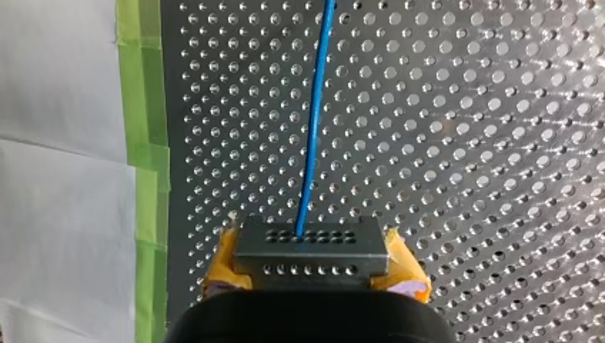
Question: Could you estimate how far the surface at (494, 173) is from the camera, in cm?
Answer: Approximately 34 centimetres.

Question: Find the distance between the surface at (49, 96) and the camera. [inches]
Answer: Approximately 18 inches.

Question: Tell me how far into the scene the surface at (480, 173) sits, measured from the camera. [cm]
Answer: Approximately 34 centimetres.

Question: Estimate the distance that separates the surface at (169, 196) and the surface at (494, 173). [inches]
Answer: Approximately 12 inches.

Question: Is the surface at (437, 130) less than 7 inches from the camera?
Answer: No.

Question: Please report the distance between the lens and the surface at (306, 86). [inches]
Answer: Approximately 15 inches.

